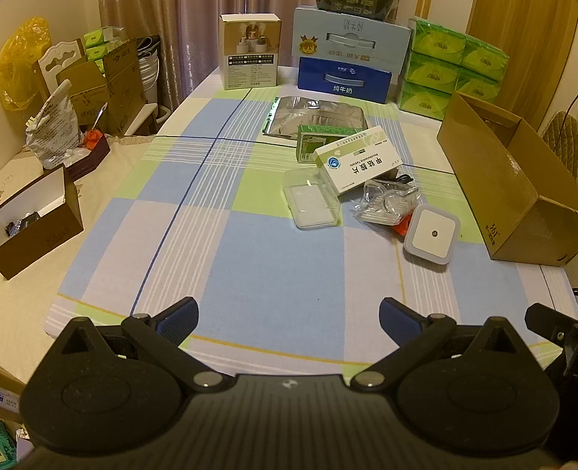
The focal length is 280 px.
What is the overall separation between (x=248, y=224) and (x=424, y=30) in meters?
0.569

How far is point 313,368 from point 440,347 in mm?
180

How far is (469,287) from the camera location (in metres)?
0.295

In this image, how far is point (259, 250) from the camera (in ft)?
1.029

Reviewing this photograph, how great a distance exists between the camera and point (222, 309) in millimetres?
261

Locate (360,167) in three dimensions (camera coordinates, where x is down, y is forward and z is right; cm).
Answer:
(-9.3, 36.7, 9.9)

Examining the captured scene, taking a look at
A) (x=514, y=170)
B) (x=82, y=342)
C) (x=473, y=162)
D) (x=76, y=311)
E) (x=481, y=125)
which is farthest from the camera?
(x=473, y=162)

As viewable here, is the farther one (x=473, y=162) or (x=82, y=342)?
(x=473, y=162)

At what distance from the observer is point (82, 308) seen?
235 mm

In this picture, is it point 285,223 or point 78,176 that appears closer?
point 285,223

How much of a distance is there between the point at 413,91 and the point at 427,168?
0.819ft

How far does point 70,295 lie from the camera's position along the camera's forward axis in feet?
0.792

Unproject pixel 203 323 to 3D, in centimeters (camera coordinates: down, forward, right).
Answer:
(8.6, 24.9, -8.3)

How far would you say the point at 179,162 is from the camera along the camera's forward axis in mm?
409

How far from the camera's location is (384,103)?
0.610 meters

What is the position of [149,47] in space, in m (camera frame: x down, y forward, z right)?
(-0.978, 1.060, -0.730)

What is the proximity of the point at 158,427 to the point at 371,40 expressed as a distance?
68.8cm

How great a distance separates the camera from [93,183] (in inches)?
29.69

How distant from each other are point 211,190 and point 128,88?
1.080 metres

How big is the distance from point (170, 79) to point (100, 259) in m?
1.541

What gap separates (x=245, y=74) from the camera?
0.568 m

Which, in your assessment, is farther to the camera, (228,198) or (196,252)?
(228,198)

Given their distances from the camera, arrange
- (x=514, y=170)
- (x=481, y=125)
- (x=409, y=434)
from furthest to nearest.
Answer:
(x=481, y=125) → (x=514, y=170) → (x=409, y=434)
